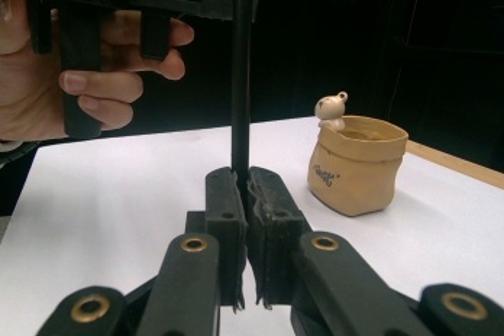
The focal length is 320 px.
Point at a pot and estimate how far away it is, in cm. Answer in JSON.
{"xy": [354, 170], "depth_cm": 27.8}
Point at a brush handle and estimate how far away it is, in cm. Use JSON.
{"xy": [239, 109], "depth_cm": 8.6}
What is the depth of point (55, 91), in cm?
22.6
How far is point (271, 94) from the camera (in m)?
1.168
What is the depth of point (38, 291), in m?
0.214
